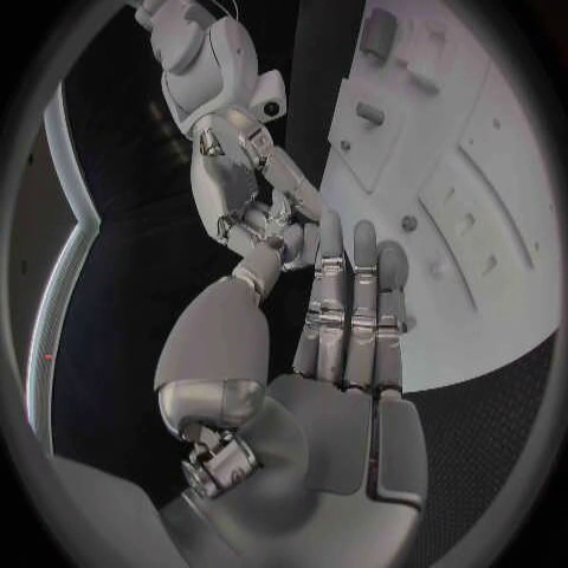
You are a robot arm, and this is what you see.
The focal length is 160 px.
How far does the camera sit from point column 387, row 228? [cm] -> 20.2 centimeters
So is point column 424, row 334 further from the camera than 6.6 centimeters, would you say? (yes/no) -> yes
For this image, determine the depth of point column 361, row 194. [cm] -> 23.9 centimeters
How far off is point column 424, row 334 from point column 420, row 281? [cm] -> 5.8 centimeters
